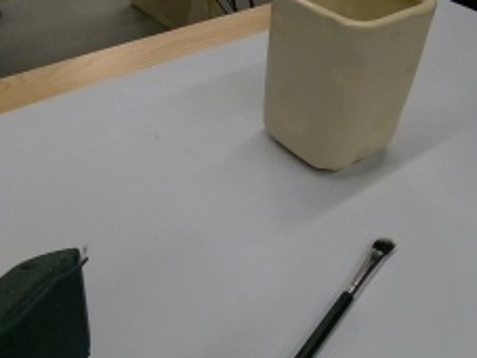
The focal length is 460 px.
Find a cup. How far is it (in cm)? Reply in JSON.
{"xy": [345, 74], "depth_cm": 26.7}
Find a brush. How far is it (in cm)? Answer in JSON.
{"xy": [314, 346], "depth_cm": 23.0}
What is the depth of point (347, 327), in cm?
24.3
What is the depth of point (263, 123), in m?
0.347
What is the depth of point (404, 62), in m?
0.285
